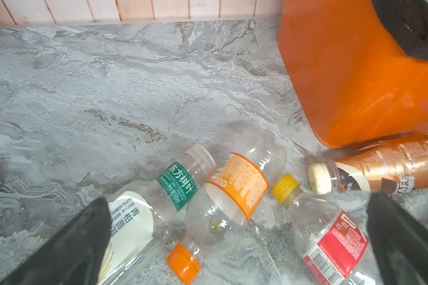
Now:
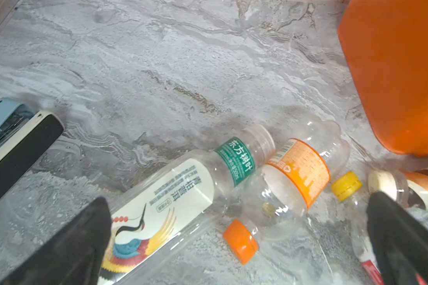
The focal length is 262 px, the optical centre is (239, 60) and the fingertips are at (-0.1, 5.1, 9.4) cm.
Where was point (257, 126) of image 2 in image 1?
[197, 147]
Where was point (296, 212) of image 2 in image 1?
[238, 224]
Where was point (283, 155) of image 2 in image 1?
[222, 170]
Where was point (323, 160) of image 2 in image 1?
[258, 169]
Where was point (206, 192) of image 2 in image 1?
[145, 222]
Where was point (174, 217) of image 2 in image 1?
[111, 253]
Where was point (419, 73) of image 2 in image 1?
[336, 73]
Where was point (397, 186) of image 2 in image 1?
[330, 175]
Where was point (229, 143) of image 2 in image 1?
[169, 168]
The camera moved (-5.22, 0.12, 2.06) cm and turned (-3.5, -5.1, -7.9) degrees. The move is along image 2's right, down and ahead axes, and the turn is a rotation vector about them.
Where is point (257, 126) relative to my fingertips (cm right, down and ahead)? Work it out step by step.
In image 1: (197, 147)
Lens distortion: small
With the camera's turn undone = (197, 147) rotated by (3.5, 5.1, 7.9) degrees = (211, 124)
Parallax in x = 211 − 257 = -46 px
Pixels from centre = 211 − 239 = -28 px
Depth = (focal length × move right − pixels from centre × move ahead) ÷ parallax = (262 × (-5.22) − (-28) × 2.06) ÷ (-46) = (-1367.64 − (-57.68)) ÷ (-46) = -1309.96 ÷ (-46) = 28.5 cm
Right of the camera ≈ 2.0 cm
Down from the camera ≈ 6.7 cm
Offset = (right, down, depth) − fingertips = (2.0, 6.7, 28.5) − (-0.1, 5.1, 9.4) = (2.1, 1.6, 19.1) cm
Is that point where the fingertips would close? no
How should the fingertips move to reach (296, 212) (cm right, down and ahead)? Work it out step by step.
In image 1: (238, 224)
Lens distortion: small
With the camera's turn undone = (238, 224) rotated by (3.5, 5.1, 7.9) degrees = (240, 202)
Parallax in x = 240 − 296 = -56 px
Pixels from centre = 240 − 239 = 1 px
Depth = (focal length × move right − pixels from centre × move ahead) ÷ parallax = (262 × (-5.22) − 1 × 2.06) ÷ (-56) = (-1367.64 − 2.06) ÷ (-56) = -1369.7 ÷ (-56) = 24.5 cm
Right of the camera ≈ 5.4 cm
Down from the camera ≈ 13.3 cm
Offset = (right, down, depth) − fingertips = (5.4, 13.3, 24.5) − (-0.1, 5.1, 9.4) = (5.5, 8.2, 15.1) cm
Is that point where the fingertips would close? no
